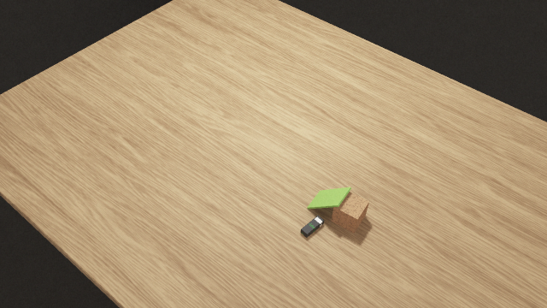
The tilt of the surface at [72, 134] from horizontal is 0 deg.
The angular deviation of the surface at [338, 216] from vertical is 0 deg.
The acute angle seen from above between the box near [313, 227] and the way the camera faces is 45 deg.
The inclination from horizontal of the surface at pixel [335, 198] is 42 deg.
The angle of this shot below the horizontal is 48 deg.
